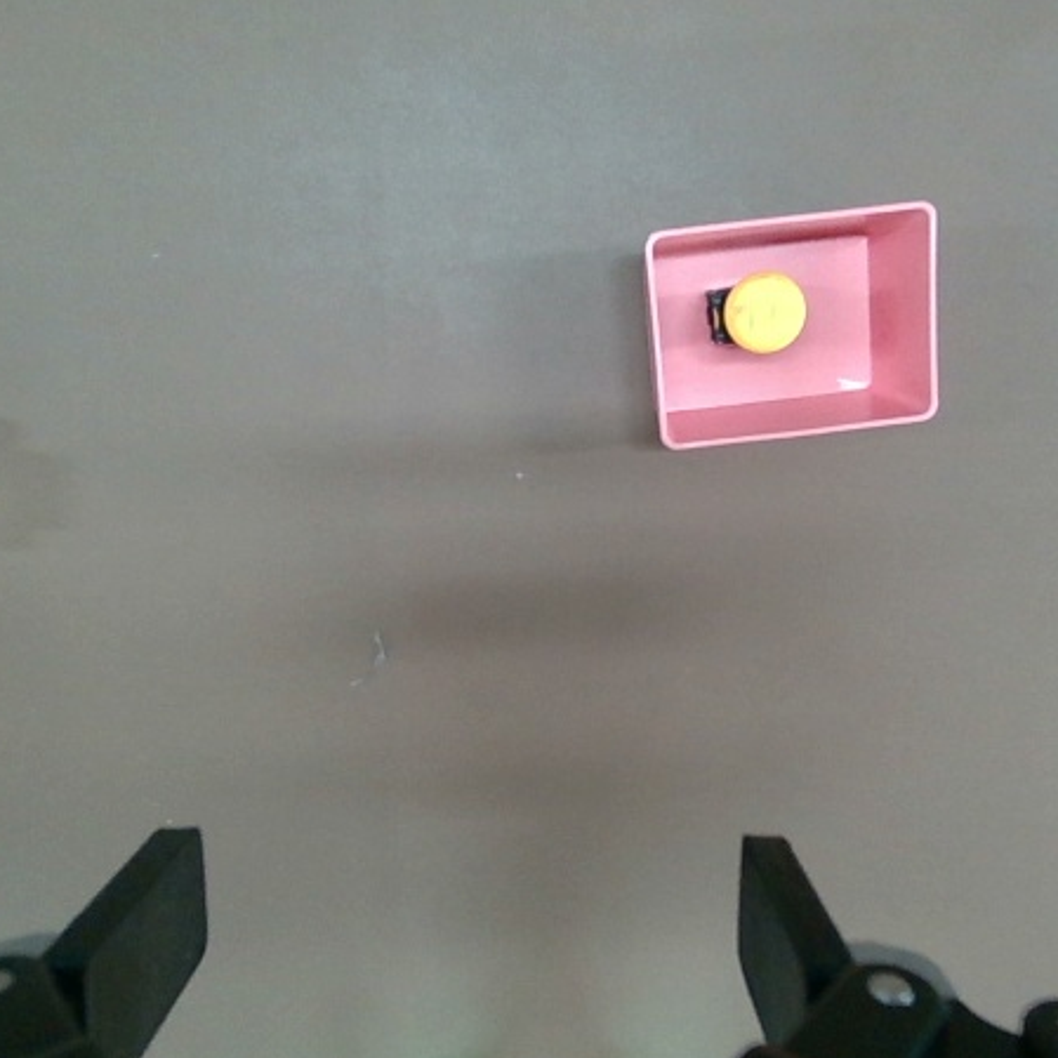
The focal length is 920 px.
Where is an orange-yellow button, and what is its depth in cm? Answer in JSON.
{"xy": [766, 305], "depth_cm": 43.6}
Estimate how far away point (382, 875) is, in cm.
60.3
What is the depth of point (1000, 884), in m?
0.620
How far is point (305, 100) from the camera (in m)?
0.487
